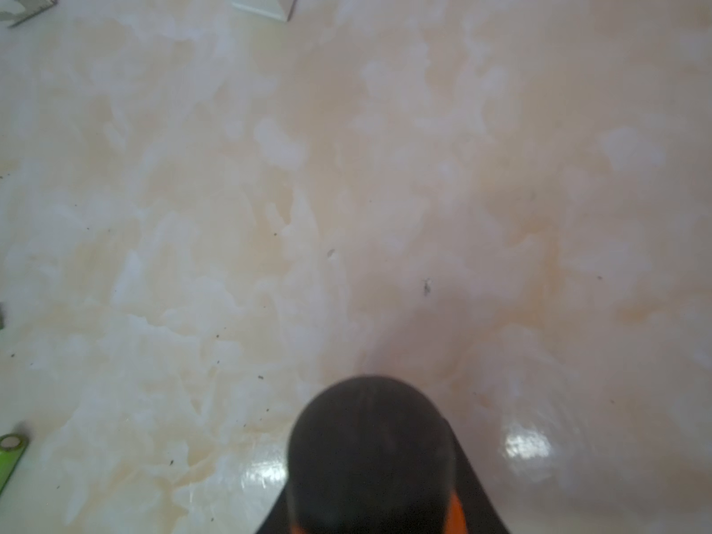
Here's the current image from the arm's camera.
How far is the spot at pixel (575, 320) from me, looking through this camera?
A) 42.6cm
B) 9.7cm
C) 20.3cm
B

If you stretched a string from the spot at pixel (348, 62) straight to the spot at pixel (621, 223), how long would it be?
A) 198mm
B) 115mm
B

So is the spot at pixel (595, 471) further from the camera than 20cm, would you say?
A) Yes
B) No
B

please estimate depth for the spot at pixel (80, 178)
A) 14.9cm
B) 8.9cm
A

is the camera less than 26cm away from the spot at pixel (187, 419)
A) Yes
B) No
A

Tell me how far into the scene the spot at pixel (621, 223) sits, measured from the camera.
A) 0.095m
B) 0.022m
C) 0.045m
A

